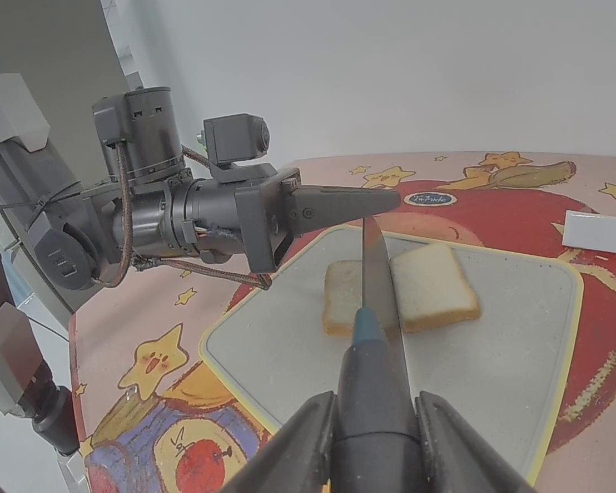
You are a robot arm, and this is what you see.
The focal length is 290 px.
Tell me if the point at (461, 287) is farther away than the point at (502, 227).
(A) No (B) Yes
(A) No
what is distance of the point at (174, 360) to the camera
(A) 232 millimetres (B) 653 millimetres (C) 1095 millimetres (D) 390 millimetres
(A) 232 millimetres
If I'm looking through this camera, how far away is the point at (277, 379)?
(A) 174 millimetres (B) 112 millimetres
(A) 174 millimetres
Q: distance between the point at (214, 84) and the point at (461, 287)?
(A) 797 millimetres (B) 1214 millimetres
(A) 797 millimetres
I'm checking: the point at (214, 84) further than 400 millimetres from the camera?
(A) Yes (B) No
(A) Yes
